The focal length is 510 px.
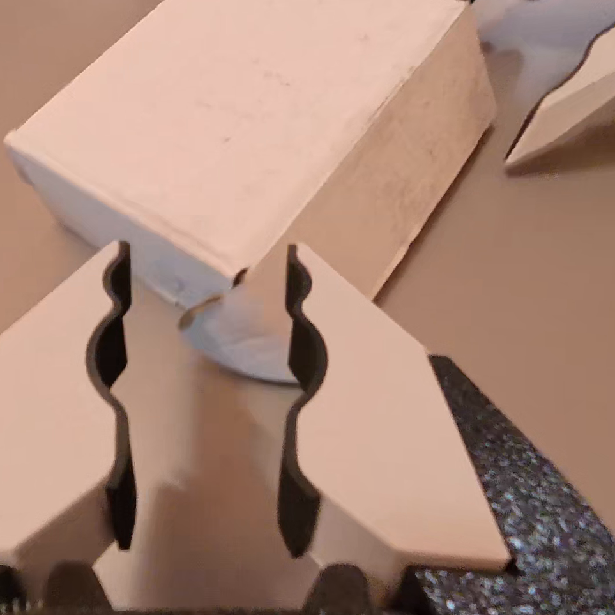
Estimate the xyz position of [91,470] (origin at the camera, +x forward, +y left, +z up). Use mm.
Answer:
(68, 31, -23)

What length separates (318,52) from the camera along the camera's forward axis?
7.64 inches

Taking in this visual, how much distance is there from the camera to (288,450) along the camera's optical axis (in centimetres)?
8.2

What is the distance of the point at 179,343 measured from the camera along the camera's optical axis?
0.197m

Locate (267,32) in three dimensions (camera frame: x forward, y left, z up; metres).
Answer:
(0.197, 0.017, 0.106)

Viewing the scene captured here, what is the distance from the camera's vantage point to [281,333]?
0.556 ft

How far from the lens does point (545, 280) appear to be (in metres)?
0.223

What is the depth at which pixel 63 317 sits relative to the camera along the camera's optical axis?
9.6cm

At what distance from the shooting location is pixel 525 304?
21.7cm

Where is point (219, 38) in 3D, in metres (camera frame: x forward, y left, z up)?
(0.194, 0.035, 0.104)

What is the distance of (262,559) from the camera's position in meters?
0.168

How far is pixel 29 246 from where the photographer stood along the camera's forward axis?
20.9cm
